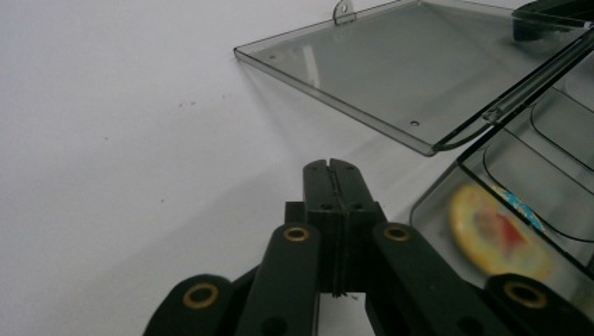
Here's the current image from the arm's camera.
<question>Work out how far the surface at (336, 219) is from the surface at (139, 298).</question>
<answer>7 centimetres</answer>
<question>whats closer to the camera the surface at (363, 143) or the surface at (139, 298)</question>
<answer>the surface at (139, 298)</answer>
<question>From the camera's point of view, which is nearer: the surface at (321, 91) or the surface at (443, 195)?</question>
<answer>the surface at (443, 195)</answer>
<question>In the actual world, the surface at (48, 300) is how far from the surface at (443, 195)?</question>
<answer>15 centimetres</answer>
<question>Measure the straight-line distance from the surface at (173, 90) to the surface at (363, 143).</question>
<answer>10 centimetres</answer>
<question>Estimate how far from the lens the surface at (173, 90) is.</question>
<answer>15 centimetres</answer>
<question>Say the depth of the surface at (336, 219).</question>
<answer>8 centimetres</answer>
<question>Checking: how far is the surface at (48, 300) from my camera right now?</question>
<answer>9 centimetres</answer>
